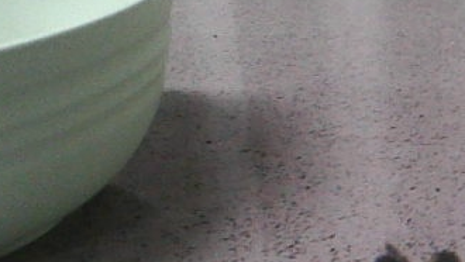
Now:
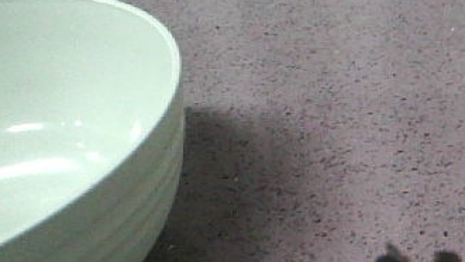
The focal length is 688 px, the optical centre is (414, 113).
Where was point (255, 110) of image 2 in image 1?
[246, 94]
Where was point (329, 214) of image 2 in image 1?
[314, 172]
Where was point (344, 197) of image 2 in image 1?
[332, 160]
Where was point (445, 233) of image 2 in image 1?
[438, 189]
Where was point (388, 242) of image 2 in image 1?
[376, 195]
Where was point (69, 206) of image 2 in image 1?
[37, 41]
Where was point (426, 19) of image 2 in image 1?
[425, 35]
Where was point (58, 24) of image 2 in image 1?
out of view
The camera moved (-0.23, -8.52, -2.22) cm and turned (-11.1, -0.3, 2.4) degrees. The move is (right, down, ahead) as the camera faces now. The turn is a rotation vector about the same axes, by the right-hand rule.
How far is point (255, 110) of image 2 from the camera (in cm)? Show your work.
In image 1: (246, 94)
Lens distortion: small
Without the rotation = (246, 94) rotated by (11.1, 0.3, -2.4) degrees = (242, -34)
Shift in y = -34 - 110 = -144 px
Pixels from centre = -34 - 113 = -147 px
Depth = (focal length · move down - pixels from centre · move ahead) / shift = (688 · (-8.52) - (-147) · (-2.22)) / (-144) = (-5861.76 - 326.34) / (-144) = -6188.1 / (-144) = 43.0 cm
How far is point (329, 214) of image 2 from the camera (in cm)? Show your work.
In image 1: (314, 172)
Lens distortion: small
Without the rotation = (314, 172) rotated by (11.1, 0.3, -2.4) degrees = (317, 42)
Shift in y = 42 - 214 = -172 px
Pixels from centre = 42 - 113 = -71 px
Depth = (focal length · move down - pixels from centre · move ahead) / shift = (688 · (-8.52) - (-71) · (-2.22)) / (-172) = (-5861.76 - 157.62) / (-172) = -6019.38 / (-172) = 35.0 cm
